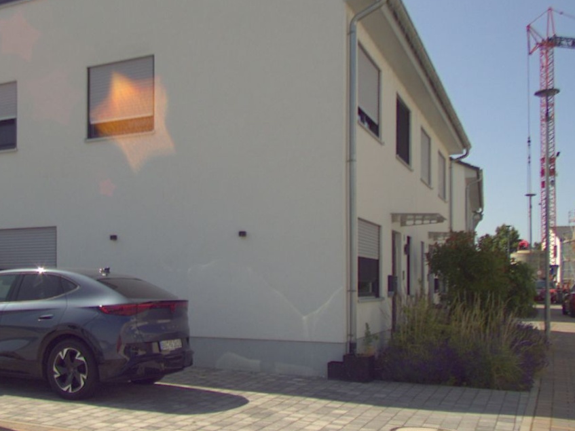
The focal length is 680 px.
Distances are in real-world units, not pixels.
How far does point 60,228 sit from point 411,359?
652cm

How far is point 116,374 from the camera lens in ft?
24.3

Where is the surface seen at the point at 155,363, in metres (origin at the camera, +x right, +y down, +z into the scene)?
(-1.55, 1.70, 7.80)

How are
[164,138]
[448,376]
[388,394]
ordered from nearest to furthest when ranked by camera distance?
[388,394] < [448,376] < [164,138]

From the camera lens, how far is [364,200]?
11669 millimetres

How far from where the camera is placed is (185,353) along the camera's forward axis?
26.9 feet

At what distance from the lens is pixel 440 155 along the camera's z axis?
21.6 meters

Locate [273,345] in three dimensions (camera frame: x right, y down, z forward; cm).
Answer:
(-22, 199, 1068)

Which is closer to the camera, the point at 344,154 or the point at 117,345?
the point at 117,345

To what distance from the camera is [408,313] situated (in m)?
12.8

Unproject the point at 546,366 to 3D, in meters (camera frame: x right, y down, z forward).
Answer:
(3.95, 2.31, 11.32)

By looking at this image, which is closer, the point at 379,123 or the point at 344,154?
the point at 344,154

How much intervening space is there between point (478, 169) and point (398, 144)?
617 inches

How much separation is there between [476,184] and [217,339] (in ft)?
77.4

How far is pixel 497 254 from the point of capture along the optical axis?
16.1m

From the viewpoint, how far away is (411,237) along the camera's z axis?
16.4m

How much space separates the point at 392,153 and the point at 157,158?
494cm

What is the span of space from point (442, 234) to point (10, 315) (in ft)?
44.8

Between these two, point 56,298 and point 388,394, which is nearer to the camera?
point 56,298

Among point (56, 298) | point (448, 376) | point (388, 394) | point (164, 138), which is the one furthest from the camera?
point (164, 138)

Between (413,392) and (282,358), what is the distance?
88.0 inches

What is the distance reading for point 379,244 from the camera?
1309cm

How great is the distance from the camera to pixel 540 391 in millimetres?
9361
